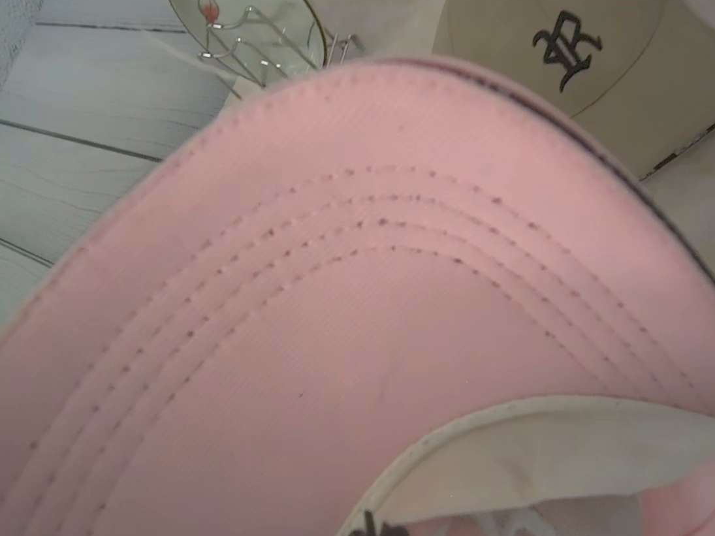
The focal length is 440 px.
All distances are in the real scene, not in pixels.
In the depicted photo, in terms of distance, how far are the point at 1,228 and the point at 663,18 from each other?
77.3cm

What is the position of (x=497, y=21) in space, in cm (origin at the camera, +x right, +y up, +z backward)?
(10.3, 16.7, -32.4)

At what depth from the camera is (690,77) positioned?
0.30 m

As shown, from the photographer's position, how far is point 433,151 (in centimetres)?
7.6

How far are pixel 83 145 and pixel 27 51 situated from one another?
116 millimetres

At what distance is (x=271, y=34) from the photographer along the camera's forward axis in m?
0.48

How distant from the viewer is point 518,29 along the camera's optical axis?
31.6 cm

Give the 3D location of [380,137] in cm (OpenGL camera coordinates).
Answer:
(0.4, 2.0, -7.5)

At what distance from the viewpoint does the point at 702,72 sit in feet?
0.98

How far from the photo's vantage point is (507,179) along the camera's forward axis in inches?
3.00

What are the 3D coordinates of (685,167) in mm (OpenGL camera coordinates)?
(226, 64, -293)

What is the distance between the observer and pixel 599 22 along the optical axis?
0.981 ft

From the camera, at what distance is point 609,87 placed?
0.30 m

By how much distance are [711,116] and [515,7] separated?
14.8 centimetres

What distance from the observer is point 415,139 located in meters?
0.07

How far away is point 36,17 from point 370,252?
27.48 inches
